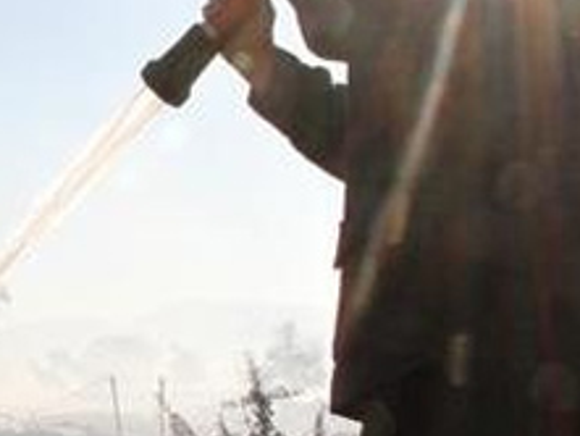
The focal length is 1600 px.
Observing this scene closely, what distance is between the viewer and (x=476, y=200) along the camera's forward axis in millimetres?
2253

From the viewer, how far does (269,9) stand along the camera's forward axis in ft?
8.46

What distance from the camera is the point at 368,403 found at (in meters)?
2.24

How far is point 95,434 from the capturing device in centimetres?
6764

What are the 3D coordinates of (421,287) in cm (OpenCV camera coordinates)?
(18, 10, 223)

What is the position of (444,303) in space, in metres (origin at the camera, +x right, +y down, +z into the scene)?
(0.21, 0.12, 2.23)

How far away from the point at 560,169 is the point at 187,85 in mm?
658

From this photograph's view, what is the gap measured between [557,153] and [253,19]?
1.91ft

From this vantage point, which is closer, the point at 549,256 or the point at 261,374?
the point at 549,256

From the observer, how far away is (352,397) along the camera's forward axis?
7.35ft

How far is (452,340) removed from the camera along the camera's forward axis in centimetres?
222

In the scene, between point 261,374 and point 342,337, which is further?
point 261,374

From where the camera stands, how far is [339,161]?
2.60 metres

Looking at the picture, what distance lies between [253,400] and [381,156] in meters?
6.21

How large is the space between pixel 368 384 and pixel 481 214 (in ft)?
0.93

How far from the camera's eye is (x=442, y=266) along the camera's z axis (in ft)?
7.34

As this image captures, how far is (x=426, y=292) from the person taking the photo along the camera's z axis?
2.23 m

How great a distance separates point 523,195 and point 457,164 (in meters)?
0.10

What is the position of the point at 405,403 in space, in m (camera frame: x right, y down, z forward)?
(0.16, 0.26, 2.24)

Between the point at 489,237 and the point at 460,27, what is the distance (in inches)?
11.5
